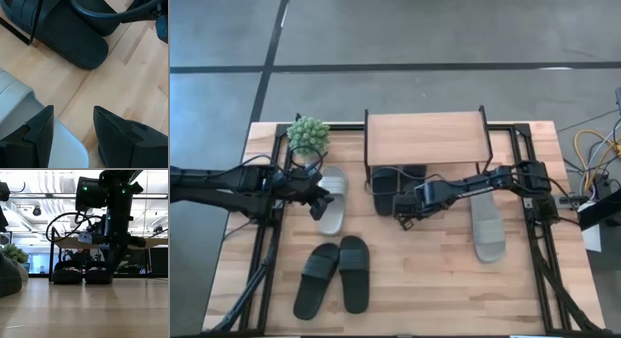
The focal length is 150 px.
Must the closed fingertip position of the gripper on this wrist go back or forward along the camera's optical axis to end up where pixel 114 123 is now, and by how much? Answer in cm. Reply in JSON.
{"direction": "back", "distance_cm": 3.1}

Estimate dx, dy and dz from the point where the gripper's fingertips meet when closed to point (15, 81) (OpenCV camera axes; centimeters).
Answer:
(-8.2, -2.3, 7.6)

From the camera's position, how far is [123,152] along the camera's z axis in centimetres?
6.9

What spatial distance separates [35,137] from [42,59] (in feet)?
0.753

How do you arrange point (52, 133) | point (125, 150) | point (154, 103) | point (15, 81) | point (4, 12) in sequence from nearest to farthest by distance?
point (125, 150) → point (52, 133) → point (15, 81) → point (4, 12) → point (154, 103)

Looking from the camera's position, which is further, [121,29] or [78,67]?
[121,29]

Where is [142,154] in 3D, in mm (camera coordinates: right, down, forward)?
(20, 25, 56)

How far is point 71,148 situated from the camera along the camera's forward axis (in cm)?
22.1

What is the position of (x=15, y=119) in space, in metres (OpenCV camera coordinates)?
(-0.096, 0.050, 0.200)

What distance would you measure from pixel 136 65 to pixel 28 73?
0.794ft

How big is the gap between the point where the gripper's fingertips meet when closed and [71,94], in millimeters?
166

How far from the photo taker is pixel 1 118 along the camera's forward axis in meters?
0.159

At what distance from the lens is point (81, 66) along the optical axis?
292mm

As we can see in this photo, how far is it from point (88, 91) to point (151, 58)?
0.200 meters

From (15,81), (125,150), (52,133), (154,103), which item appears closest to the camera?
(125,150)

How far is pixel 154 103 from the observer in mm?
355

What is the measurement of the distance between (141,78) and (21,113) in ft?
0.888

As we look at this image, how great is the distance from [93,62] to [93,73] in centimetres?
2.8

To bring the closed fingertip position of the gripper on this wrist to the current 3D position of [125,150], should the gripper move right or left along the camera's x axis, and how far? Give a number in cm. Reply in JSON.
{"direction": "right", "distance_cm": 2.4}

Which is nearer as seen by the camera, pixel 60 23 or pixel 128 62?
pixel 60 23

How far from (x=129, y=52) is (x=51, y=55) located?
189mm

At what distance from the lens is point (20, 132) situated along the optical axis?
62mm

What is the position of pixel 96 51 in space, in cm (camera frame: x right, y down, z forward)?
(2.2, -6.3, 30.0)

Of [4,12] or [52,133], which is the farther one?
[4,12]

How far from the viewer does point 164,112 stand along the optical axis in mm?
359

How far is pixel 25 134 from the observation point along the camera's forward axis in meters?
0.061

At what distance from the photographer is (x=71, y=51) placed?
27.4cm
